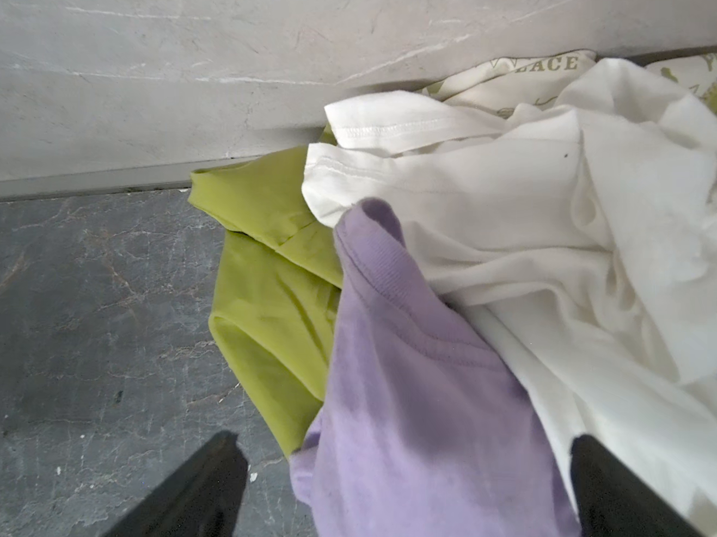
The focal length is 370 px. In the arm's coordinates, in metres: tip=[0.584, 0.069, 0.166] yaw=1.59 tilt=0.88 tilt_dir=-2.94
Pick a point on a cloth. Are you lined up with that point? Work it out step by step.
Cloth: at (426, 479)
Where the gripper would land if lowered straight down: (423, 438)
Offset right in the picture ≈ 0.001 m
Offset up in the picture ≈ -0.012 m
Picture right, in the arm's axes = (cos(yaw), sin(yaw)) = (cos(1.59), sin(1.59)) = (-0.019, 1.000)
Picture up, in the arm's axes = (-sin(yaw), cos(yaw)) = (-1.000, -0.019)
Move = offset right × picture right + offset up × picture up = 0.001 × (-0.019, 1.000) + (-0.012) × (-1.000, -0.019) = (0.012, 0.001) m
Goal = tip + move = (0.584, 0.069) + (0.012, 0.001) = (0.596, 0.070) m
Length of the move = √(0.012² + 0.001²) = 0.012 m
Lined up (within 0.02 m)? 0.012 < 0.02, so yes
